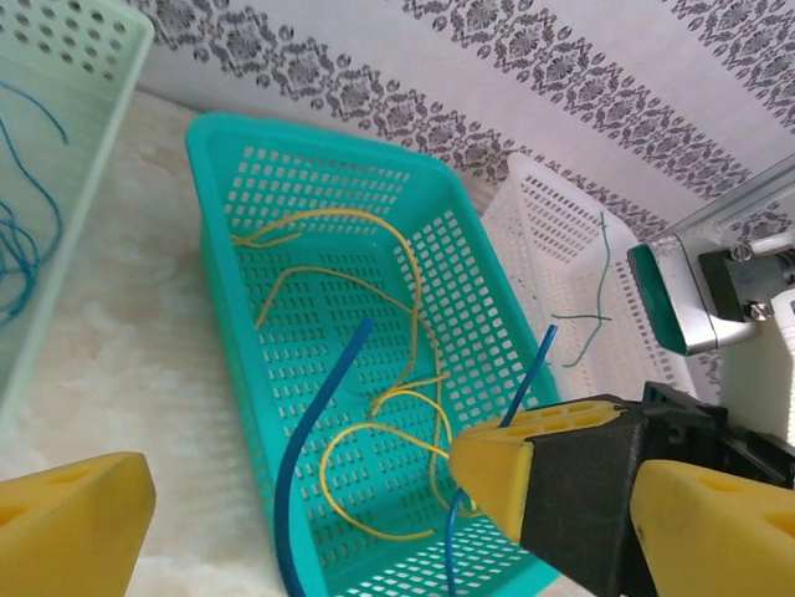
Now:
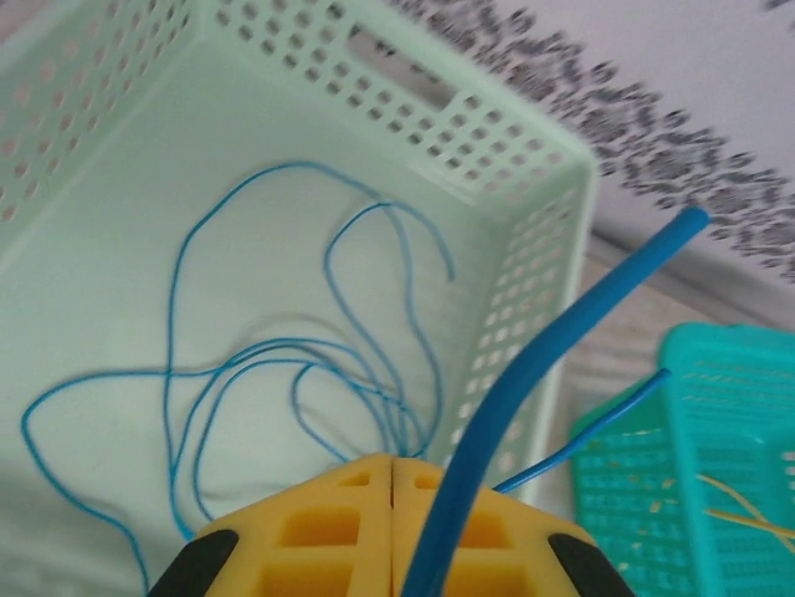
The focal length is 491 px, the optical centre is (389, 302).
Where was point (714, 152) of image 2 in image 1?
[266, 26]
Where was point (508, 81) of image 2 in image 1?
out of view
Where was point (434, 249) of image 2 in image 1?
[44, 121]
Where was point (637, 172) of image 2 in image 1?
[225, 55]
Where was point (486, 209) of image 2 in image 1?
[97, 92]
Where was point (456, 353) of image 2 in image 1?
[78, 195]
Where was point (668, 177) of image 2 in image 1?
[250, 55]
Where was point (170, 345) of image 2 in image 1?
out of view
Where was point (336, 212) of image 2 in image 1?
out of view
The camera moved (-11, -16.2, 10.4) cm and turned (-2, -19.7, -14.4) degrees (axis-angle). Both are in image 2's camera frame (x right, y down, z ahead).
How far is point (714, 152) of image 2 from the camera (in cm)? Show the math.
Match in image 1: (266, 26)
Lens distortion: small
Corrected for the turn = (266, 26) rotated by (2, 19.7, 14.4) degrees = (511, 3)
Shift in x = 511 - 714 = -203 px
Pixels from centre = 511 - 389 = 122 px
Depth = (focal length * move right - pixels from centre * move ahead) / shift = (491 * (-11) - 122 * 10.4) / (-203) = (-5401 - 1268.8) / (-203) = -6669.8 / (-203) = 32.9 cm
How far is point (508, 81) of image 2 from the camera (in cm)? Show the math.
Match in image 1: out of view, so can't triangulate
Depth ≈ 30.8 cm
